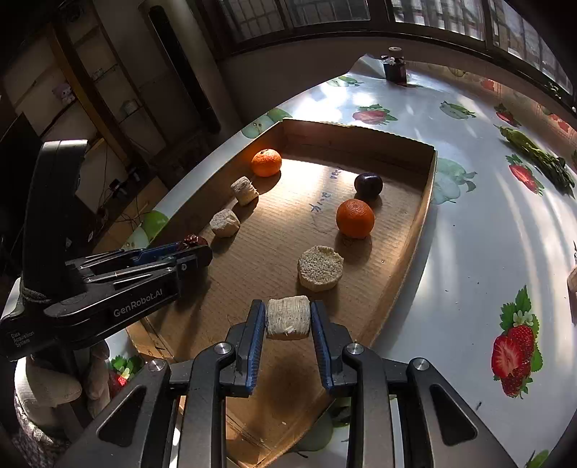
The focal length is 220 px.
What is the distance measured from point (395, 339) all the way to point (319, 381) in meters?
0.06

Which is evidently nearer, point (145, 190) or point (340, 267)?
point (340, 267)

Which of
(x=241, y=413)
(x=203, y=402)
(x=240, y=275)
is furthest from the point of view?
(x=240, y=275)

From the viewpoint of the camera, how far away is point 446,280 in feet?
0.46

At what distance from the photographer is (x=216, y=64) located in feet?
4.42

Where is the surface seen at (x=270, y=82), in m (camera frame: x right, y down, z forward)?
(-0.112, -1.262, 1.327)

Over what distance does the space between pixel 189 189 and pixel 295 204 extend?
0.15 m

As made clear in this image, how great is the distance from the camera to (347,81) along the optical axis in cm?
39.8

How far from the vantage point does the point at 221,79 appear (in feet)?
4.50

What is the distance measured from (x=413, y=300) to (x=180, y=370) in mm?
153

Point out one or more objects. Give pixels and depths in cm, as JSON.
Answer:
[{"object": "fruit-printed tablecloth", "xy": [468, 234], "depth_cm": 15.1}, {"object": "pale ribbed cylinder", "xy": [288, 317], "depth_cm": 11.0}]

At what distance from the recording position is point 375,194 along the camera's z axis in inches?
7.49

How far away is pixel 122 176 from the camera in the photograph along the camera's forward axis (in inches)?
56.85

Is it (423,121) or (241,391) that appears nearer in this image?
(241,391)

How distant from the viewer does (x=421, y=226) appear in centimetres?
13.1

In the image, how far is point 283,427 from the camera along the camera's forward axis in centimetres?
11.4

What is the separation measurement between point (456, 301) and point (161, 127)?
2.04m

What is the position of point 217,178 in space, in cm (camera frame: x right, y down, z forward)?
(-7.7, -8.0, 23.5)
